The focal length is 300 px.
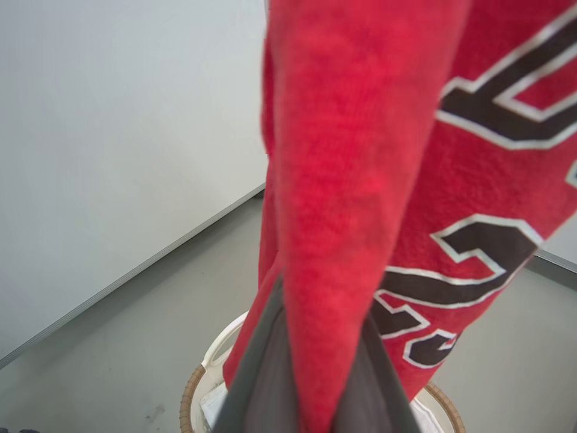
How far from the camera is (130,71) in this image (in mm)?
441

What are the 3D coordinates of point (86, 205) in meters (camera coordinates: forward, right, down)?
(0.482, -0.322, -0.017)

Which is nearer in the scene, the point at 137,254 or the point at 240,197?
the point at 137,254

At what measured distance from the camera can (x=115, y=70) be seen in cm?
42.8

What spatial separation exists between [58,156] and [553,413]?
836mm

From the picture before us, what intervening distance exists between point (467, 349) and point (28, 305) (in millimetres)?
744

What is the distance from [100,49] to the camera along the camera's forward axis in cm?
40.3

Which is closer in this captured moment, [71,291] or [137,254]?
[71,291]

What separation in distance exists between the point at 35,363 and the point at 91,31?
0.567m

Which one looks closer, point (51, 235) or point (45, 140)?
point (45, 140)

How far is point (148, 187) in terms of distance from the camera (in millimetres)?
546

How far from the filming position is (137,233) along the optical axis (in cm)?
57.3

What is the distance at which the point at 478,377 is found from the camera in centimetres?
46.8

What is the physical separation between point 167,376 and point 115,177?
347 mm

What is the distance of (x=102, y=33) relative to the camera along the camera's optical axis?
0.397 meters

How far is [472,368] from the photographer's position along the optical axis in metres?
0.479

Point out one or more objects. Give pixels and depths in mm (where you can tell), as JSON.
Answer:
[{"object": "grey floor", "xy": [100, 336], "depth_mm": 571}, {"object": "basket", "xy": [189, 385]}]

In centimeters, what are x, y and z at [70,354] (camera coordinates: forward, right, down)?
(54.7, -39.9, 25.3)
